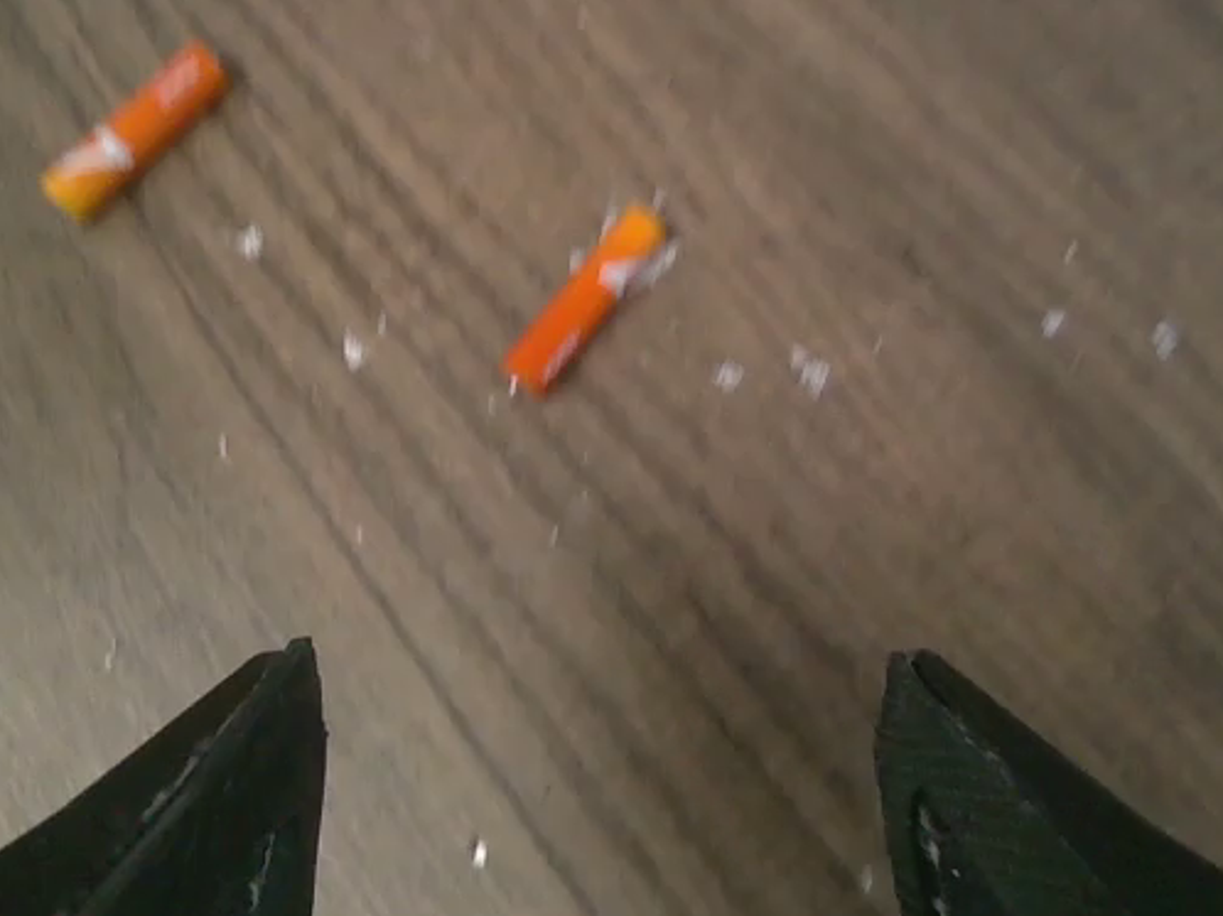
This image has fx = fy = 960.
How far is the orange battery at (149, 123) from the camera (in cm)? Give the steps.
Physical size ≈ 4.3 cm
Endpoints: (58, 205), (217, 62)
Size in pixels = sqrt((217 - 58)^2 + (205 - 62)^2) = 214 px
Distance from the camera = focal length * physical size / size in pixels = 960 * 4.3 / 214 = 19.3 cm
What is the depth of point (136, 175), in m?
0.199
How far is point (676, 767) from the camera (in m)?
0.169
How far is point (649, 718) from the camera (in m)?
0.171
